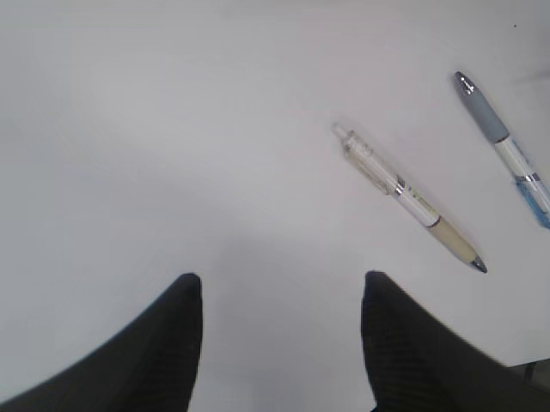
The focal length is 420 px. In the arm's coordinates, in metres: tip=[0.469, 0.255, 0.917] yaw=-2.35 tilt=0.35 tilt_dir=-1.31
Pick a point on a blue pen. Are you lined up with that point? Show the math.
Blue pen: pixel (529, 184)
Going straight down, the gripper lands at: (236, 223)
Gap right in the picture: about 0.207 m
Gap up in the picture: about 0.026 m
Picture right, in the arm's axes = (cos(yaw), sin(yaw)) = (cos(-2.35), sin(-2.35)) = (-0.703, -0.711)
Picture up, in the arm's axes = (-sin(yaw), cos(yaw)) = (0.711, -0.703)
Move = gap right * picture right + gap up * picture up = 0.207 * (-0.703, -0.711) + 0.026 * (0.711, -0.703) = (-0.127, -0.165) m
Target = tip + move = (0.469, 0.255) + (-0.127, -0.165) = (0.342, 0.090) m
Length of the move = sqrt((-0.127)^2 + (-0.165)^2) = 0.208 m
Lined up (within 0.02 m)? 0.208 >= 0.02, so no
